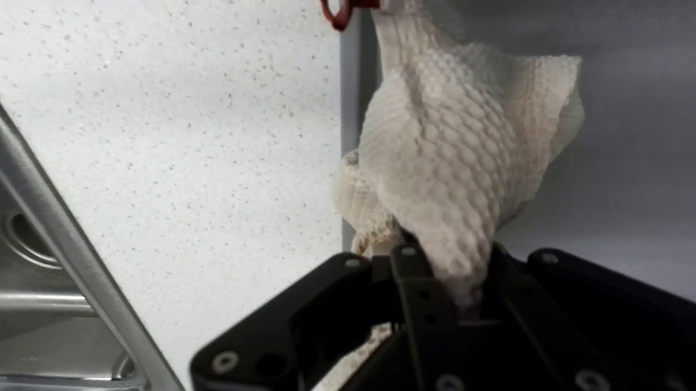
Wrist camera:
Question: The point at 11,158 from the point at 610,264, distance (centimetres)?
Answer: 47.4 centimetres.

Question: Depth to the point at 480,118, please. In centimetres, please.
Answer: 12.9 centimetres.

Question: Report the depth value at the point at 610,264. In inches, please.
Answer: 12.4 inches.

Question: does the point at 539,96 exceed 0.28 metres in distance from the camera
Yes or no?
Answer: No.

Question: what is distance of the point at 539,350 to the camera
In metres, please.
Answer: 0.079 metres.

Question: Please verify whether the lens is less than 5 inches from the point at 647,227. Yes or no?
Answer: No.

